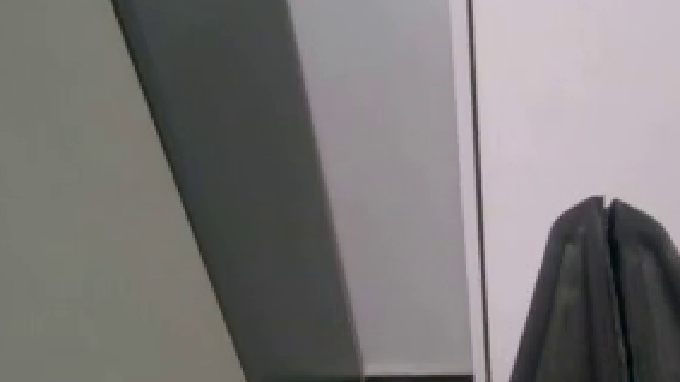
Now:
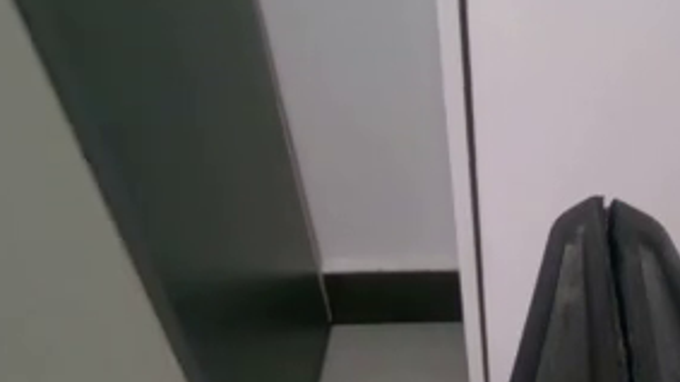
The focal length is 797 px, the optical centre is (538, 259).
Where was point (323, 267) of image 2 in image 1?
[365, 371]
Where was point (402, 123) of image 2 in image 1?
[431, 274]
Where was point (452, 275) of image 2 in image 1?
[466, 375]
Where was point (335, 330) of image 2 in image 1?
out of view
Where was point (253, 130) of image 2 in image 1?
[326, 298]
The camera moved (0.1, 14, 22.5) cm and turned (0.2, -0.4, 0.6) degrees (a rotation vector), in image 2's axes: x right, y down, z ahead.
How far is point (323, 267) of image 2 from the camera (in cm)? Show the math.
In image 1: (365, 371)
Lens distortion: small
Corrected for the turn = (365, 371) rotated by (-0.2, 0.4, -0.6) degrees = (372, 375)
Shift in y = 375 - 267 = 108 px
Pixels from centre = 375 - 259 = 116 px
Depth = (focal length · move down - pixels from centre · move ahead) / shift = (797 · 14 - 116 · 22.5) / 108 = (11158 - 2610) / 108 = 8548 / 108 = 79.1 cm
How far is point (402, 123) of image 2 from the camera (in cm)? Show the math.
In image 1: (431, 274)
Lens distortion: small
Corrected for the turn = (431, 274) rotated by (-0.2, 0.4, -0.6) degrees = (437, 278)
Shift in y = 278 - 123 = 155 px
Pixels from centre = 278 - 259 = 19 px
Depth = (focal length · move down - pixels from centre · move ahead) / shift = (797 · 14 - 19 · 22.5) / 155 = (11158 - 427.5) / 155 = 10730.5 / 155 = 69.2 cm
